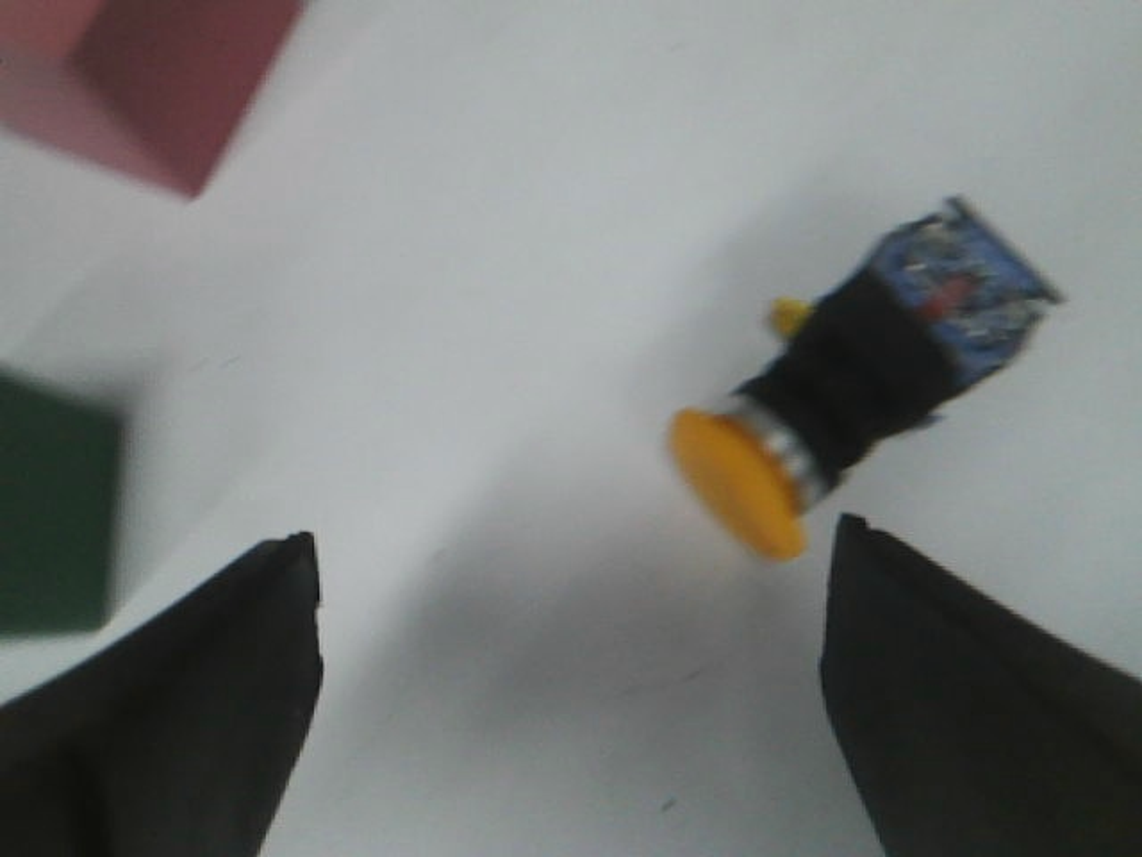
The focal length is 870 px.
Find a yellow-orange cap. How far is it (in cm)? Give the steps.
Position in the image: (732, 472)
Endpoints: (675, 416), (804, 545)
Span in pixels = sqrt((804 - 675)^2 + (545 - 416)^2) = 182 px
Real span ≈ 3.6 cm
Depth = focal length * real span / span in pixels = 870 * 3.6 / 182 = 17.2 cm
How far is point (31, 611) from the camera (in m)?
0.18
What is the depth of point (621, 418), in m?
0.21
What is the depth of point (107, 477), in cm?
21.1
